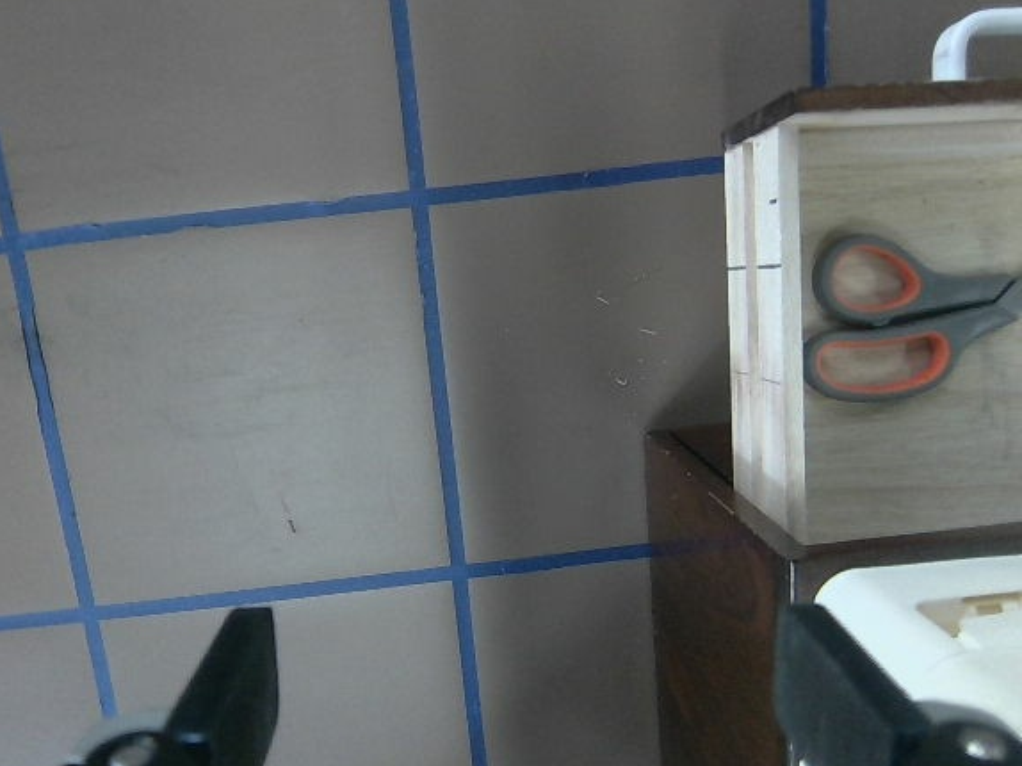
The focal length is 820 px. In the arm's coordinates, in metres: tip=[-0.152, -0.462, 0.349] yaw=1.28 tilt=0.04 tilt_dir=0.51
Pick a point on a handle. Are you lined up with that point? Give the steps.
Handle: at (889, 364)
Where the gripper would land: (462, 402)
Gap right in the picture ≈ 0.200 m
Gap up in the picture ≈ 0.036 m
Picture right, in the arm's axes = (cos(yaw), sin(yaw)) = (cos(1.28), sin(1.28)) = (0.287, 0.958)
Picture up, in the arm's axes = (-sin(yaw), cos(yaw)) = (-0.958, 0.287)
Move = gap right × picture right + gap up × picture up = 0.200 × (0.287, 0.958) + 0.036 × (-0.958, 0.287) = (0.023, 0.202) m
New position = tip + move = (-0.152, -0.462) + (0.023, 0.202) = (-0.129, -0.260) m
Length of the move = √(0.023² + 0.202²) = 0.203 m
Lined up (within 0.02 m)? 0.203 ≥ 0.02, so no
